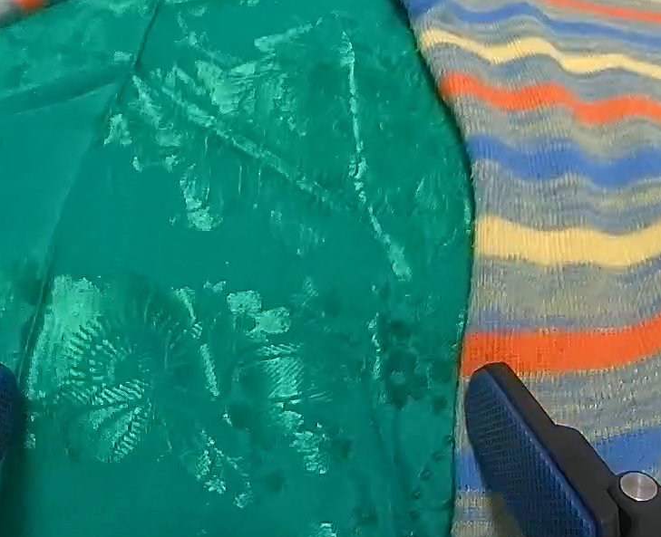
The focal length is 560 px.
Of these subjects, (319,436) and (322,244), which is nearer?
(319,436)

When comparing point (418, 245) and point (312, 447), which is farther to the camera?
point (418, 245)

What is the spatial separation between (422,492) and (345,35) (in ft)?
0.471

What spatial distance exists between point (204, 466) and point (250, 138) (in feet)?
0.287

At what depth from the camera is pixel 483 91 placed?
6.29 inches

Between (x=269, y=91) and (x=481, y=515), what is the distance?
0.417 feet

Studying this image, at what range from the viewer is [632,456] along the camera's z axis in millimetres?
109

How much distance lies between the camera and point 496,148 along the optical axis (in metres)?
0.145

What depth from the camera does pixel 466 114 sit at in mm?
149

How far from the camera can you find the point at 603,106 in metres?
0.165

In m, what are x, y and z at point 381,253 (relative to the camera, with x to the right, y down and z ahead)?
(0.012, -0.004, 0.133)

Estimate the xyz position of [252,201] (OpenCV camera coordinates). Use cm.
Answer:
(-1.9, -1.7, 13.8)

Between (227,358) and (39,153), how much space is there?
0.082 m

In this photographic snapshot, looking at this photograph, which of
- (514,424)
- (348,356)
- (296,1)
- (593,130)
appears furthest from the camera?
(296,1)

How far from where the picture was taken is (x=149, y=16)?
0.178 m

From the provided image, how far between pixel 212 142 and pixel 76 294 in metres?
0.056

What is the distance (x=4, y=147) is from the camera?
0.142 meters

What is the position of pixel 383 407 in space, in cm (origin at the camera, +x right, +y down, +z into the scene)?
(1.2, 3.0, 11.6)

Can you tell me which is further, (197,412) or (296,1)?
(296,1)

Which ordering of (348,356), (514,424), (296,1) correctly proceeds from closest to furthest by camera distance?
(514,424) < (348,356) < (296,1)

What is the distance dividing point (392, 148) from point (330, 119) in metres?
0.020

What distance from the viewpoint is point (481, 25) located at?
18.7cm

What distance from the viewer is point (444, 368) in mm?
121
